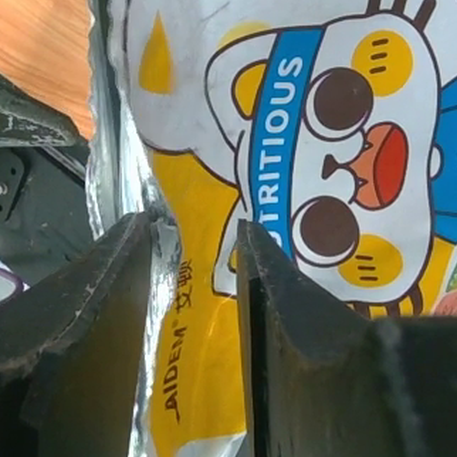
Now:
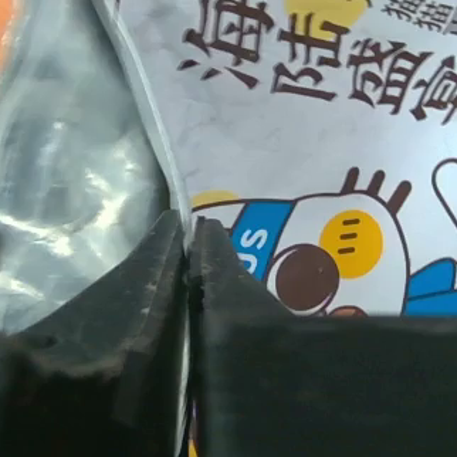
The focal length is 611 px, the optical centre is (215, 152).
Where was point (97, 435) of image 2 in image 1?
on the gripper
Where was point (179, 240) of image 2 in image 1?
on the gripper
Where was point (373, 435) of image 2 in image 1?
on the gripper
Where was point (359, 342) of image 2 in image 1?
on the gripper
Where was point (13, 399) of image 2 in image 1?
on the gripper
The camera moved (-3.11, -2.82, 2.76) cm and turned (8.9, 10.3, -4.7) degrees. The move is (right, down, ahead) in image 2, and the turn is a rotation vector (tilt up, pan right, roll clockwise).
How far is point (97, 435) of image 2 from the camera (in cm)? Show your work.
Same point in image 1: it moves with the camera, so can't triangulate
Estimated depth ≈ 5.2 cm
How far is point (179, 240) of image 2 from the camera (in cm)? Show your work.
Same point in image 1: it moves with the camera, so can't triangulate
Estimated depth ≈ 12.3 cm
